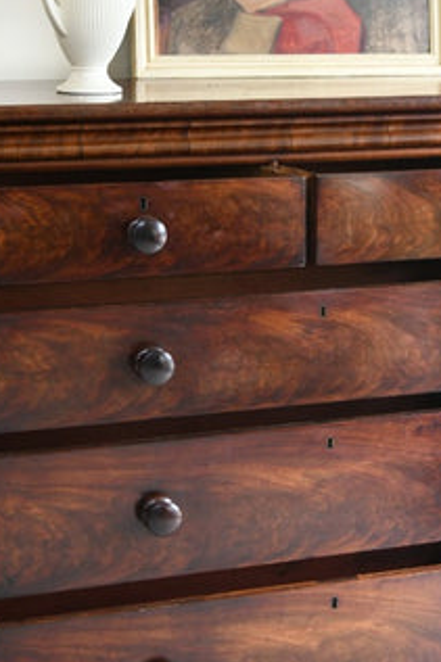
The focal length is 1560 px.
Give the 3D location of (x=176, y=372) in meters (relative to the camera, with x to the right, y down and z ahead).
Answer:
(-0.06, 0.06, 2.09)

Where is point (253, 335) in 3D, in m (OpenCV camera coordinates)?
(0.05, 0.01, 2.11)

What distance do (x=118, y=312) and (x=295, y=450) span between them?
1.06ft

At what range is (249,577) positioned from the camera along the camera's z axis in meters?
2.33

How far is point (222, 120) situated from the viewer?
2123 millimetres

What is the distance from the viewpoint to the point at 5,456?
2.01m

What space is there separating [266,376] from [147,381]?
0.18 meters

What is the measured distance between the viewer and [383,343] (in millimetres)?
2181

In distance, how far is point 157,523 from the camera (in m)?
2.08

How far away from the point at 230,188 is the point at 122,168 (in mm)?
171

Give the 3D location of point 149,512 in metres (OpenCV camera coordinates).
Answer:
(-0.09, 0.24, 2.08)

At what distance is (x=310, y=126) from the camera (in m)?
2.18

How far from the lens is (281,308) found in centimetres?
212

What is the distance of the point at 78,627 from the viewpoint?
6.82 ft

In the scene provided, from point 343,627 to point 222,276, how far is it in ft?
1.77

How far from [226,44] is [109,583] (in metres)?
1.02

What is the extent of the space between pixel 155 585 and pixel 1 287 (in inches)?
19.4

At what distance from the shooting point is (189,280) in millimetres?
2334
